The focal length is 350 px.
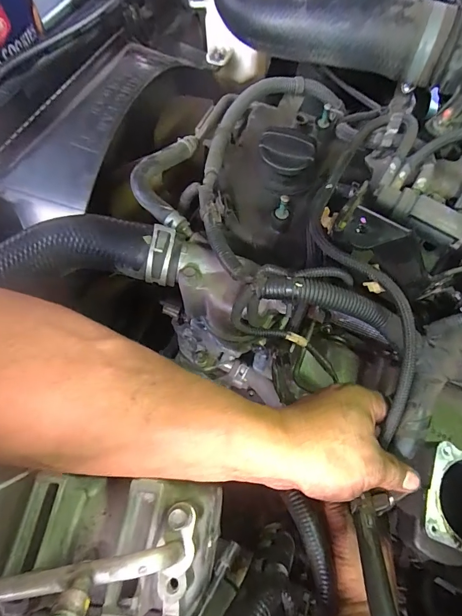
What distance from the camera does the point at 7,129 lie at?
446 mm

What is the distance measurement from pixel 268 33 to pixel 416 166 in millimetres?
222

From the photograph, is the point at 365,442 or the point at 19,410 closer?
the point at 19,410

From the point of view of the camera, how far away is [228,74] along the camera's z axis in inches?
21.67

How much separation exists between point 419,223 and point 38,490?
35.1 centimetres

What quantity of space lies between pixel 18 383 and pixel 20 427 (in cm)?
2.6

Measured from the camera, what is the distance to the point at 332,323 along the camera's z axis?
1.287 feet

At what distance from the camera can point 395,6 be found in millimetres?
313

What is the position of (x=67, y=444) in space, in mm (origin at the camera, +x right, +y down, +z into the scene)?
(-90, 78, 202)

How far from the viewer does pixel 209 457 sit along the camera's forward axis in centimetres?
21.8

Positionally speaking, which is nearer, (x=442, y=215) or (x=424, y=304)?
(x=442, y=215)

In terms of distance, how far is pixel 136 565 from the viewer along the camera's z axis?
0.614ft

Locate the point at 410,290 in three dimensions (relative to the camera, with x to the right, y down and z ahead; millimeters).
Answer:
(149, -13, 275)

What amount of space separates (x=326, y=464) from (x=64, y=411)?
15.8 centimetres

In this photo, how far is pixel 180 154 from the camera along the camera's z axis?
1.273 feet

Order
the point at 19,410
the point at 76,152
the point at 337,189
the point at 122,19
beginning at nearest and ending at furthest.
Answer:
the point at 19,410
the point at 337,189
the point at 76,152
the point at 122,19

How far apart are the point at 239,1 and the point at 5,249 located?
36.4 centimetres

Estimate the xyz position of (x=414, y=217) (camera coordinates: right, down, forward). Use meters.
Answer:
(0.157, -0.075, 0.288)

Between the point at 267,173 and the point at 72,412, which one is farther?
the point at 267,173

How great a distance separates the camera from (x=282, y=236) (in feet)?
1.127

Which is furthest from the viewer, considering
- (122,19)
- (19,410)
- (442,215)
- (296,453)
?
(122,19)

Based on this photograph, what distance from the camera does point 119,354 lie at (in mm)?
223
